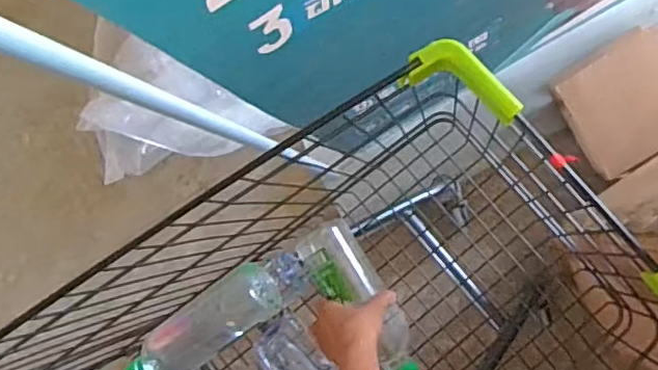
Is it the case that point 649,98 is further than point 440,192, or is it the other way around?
point 649,98

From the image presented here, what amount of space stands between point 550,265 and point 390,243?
0.601 feet

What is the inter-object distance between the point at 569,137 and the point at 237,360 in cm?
73.0

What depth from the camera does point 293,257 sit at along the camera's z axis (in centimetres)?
72.6

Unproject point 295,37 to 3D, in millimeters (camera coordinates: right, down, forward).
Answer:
(-30, -132, 539)

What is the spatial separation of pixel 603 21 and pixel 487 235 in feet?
1.861

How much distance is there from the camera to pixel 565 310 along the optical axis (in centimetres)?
63.7

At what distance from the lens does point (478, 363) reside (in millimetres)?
680

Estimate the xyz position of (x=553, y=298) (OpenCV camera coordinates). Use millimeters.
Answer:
(251, 127, 644)

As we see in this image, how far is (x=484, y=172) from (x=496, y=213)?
1.96 inches

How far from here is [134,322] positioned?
0.687 m

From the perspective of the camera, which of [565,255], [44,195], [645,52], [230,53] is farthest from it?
[44,195]

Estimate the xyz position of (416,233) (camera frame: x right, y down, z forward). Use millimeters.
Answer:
(104, 57, 697)

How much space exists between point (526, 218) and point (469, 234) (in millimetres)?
68

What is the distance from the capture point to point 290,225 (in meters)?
0.686

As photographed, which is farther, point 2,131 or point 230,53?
point 2,131

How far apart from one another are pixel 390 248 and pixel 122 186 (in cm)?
74.0

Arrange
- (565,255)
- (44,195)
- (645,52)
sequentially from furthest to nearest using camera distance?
1. (44,195)
2. (645,52)
3. (565,255)

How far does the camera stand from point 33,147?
4.357ft

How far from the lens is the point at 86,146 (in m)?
1.364

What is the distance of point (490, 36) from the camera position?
0.824 m

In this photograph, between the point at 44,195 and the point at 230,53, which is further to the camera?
the point at 44,195

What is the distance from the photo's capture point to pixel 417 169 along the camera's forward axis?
69.1 cm
